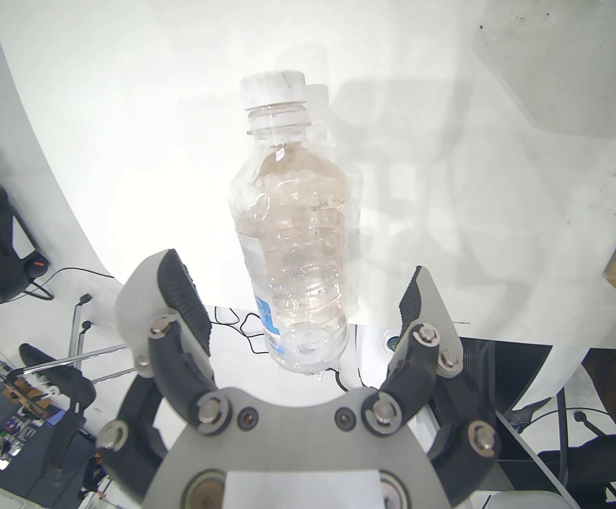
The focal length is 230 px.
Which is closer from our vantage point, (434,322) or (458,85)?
(434,322)

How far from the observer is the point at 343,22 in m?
0.106

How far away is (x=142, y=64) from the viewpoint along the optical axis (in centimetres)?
13.3

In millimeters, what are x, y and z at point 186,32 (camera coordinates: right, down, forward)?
(-64, -126, 120)

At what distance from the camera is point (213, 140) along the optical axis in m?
0.150

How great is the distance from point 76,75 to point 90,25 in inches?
1.41

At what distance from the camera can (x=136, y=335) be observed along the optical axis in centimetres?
7.9

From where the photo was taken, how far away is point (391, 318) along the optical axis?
198 mm

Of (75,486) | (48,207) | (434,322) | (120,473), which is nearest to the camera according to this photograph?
(120,473)

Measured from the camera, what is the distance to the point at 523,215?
0.134 meters

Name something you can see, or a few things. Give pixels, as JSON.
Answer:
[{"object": "clear plastic bottle", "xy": [294, 216]}]

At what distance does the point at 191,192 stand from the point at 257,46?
0.104m

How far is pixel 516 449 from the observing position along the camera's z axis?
1.750ft

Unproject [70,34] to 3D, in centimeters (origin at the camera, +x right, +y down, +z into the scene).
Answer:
(-15.1, -14.6, 12.7)

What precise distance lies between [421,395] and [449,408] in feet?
0.042

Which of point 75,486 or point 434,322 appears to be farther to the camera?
point 75,486

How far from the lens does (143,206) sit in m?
0.191

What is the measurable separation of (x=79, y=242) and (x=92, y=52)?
4.981ft
